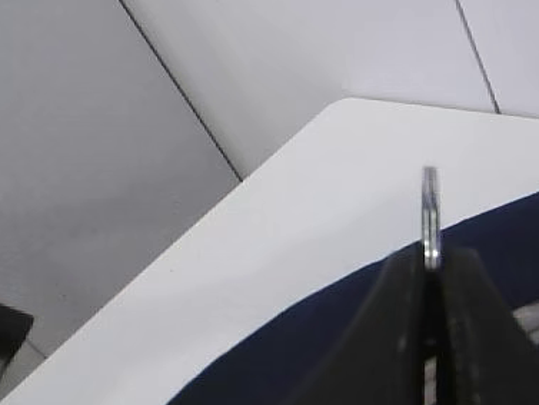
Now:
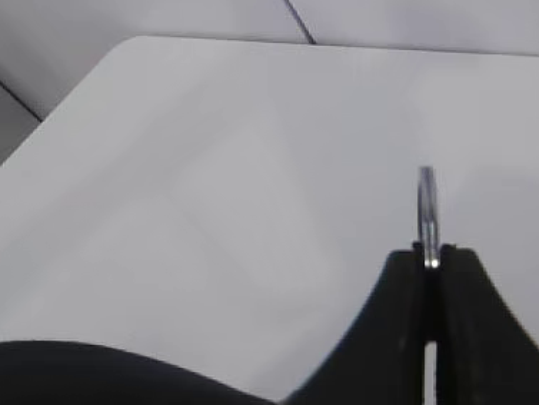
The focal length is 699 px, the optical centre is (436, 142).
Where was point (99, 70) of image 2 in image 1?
[317, 125]
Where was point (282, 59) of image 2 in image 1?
[471, 123]
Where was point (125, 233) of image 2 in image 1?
[348, 243]
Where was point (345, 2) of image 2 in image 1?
[532, 80]
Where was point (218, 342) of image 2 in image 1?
hidden
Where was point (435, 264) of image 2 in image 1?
on the gripper
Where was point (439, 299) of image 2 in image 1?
on the gripper
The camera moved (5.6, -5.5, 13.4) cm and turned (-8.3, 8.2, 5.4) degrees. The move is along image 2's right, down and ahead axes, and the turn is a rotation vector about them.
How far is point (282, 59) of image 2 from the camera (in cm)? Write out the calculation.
In image 1: (471, 123)
Lens distortion: small
Without the rotation = (471, 123) rotated by (8.3, -8.2, -5.4) degrees = (364, 22)
Shift in x = 364 - 282 = 82 px
Pixels from centre = 364 - 436 = -72 px
Depth = (focal length * move right - pixels from centre * move ahead) / shift = (699 * 5.6 - (-72) * 13.4) / 82 = (3914.4 - (-964.8)) / 82 = 4879.2 / 82 = 59.5 cm
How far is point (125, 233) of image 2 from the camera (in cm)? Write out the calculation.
In image 1: (348, 243)
Lens distortion: small
Without the rotation = (348, 243) rotated by (8.3, -8.2, -5.4) degrees = (251, 155)
Shift in x = 251 - 125 = 126 px
Pixels from centre = 251 - 436 = -185 px
Depth = (focal length * move right - pixels from centre * move ahead) / shift = (699 * 5.6 - (-185) * 13.4) / 126 = (3914.4 - (-2479)) / 126 = 6393.4 / 126 = 50.7 cm
